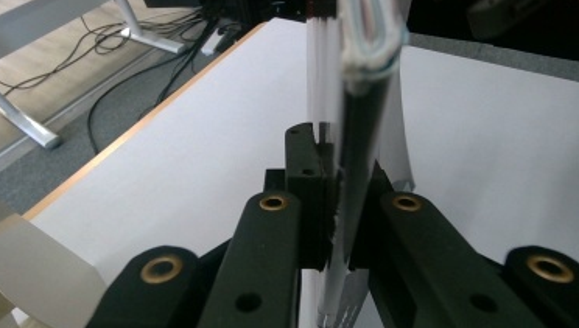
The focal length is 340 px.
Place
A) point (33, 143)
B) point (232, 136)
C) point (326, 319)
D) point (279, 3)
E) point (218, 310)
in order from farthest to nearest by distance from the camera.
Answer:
1. point (279, 3)
2. point (33, 143)
3. point (232, 136)
4. point (326, 319)
5. point (218, 310)

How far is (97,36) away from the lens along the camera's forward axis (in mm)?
2113

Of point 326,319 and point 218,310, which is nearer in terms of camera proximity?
point 218,310

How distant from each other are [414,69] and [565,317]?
45.2 centimetres

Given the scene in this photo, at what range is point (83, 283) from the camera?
26.9 cm

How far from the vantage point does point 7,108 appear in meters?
1.594

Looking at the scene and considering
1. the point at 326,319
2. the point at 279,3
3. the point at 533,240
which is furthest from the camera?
the point at 279,3

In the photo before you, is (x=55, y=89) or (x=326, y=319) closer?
(x=326, y=319)

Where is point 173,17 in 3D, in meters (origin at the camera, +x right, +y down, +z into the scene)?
(-0.731, -0.925, 2.127)

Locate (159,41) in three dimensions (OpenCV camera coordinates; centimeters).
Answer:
(-73.9, -70.1, 192.3)

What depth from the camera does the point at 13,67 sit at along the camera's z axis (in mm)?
2011

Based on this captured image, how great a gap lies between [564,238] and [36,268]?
400mm

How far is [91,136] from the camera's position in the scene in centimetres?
151.8

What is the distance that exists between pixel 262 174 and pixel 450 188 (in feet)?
0.642

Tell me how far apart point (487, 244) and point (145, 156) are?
383mm

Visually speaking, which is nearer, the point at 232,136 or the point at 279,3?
the point at 232,136

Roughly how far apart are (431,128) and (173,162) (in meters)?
0.306

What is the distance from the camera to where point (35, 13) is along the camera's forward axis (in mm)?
1571

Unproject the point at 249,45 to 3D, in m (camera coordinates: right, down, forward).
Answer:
(-0.065, -0.194, 0.553)

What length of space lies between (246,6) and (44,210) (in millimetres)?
1470

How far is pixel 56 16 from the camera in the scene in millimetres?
1644

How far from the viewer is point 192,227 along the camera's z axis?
34.6cm

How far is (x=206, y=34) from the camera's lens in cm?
190.8
